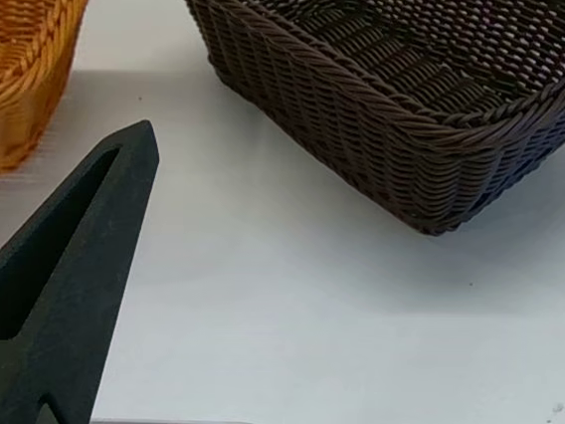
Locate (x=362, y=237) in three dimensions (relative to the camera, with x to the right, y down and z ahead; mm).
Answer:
(43, 13, 338)

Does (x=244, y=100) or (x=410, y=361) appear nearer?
(x=410, y=361)

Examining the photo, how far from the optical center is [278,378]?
0.280 m

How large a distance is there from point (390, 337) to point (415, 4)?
26.7 centimetres

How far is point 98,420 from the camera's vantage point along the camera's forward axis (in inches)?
10.76

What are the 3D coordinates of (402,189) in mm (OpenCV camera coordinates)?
(61, -11, 320)

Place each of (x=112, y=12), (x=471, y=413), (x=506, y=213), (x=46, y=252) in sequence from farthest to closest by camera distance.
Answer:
(x=112, y=12), (x=506, y=213), (x=471, y=413), (x=46, y=252)

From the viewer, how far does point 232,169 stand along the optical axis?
388 mm

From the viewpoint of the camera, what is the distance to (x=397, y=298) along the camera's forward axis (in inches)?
12.10

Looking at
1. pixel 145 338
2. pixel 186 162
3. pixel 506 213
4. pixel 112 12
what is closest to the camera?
pixel 145 338

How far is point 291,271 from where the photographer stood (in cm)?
32.4

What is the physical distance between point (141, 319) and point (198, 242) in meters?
0.053

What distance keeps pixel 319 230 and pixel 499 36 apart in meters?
0.185

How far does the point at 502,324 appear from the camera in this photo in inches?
11.44

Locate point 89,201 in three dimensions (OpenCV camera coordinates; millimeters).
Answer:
(-29, -2, 102)

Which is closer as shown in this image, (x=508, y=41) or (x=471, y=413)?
(x=471, y=413)

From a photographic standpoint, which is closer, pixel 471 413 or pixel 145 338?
pixel 471 413

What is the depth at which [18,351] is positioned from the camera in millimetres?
77

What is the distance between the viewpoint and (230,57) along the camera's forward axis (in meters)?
0.409

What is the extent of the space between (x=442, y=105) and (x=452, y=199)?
126 mm

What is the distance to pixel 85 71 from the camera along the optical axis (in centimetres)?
48.3

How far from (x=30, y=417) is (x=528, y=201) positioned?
0.321 metres

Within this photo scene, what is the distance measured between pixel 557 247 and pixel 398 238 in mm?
82
